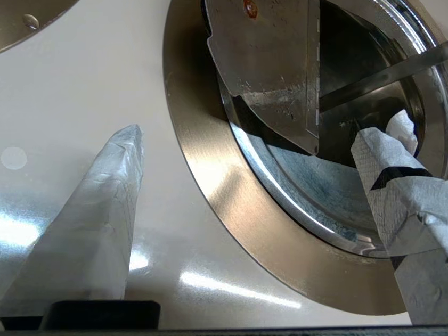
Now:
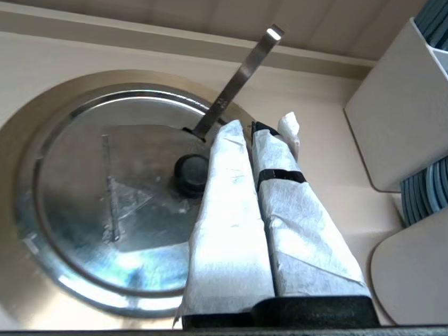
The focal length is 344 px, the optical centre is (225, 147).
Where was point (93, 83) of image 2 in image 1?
out of view
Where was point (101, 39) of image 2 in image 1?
out of view
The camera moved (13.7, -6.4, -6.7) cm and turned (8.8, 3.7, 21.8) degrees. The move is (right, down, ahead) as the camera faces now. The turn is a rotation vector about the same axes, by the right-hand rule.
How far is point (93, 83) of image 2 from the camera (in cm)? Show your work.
In image 1: out of view, so can't triangulate
Estimated depth ~ 36.2 cm
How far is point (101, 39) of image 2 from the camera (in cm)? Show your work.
In image 1: out of view, so can't triangulate
Estimated depth ~ 39.1 cm
